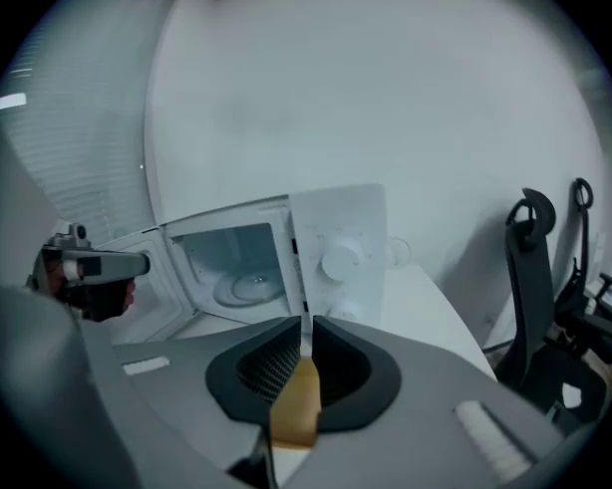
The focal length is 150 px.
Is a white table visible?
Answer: Yes
